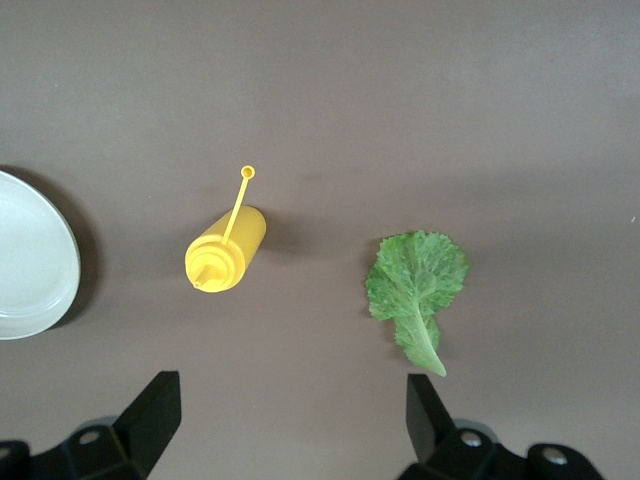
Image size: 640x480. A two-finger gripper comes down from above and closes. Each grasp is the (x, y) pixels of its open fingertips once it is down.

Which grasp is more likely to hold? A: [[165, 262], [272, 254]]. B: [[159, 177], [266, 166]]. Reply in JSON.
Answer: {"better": "A", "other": "off_balance"}

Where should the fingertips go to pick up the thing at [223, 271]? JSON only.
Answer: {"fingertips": [[205, 222], [245, 285]]}

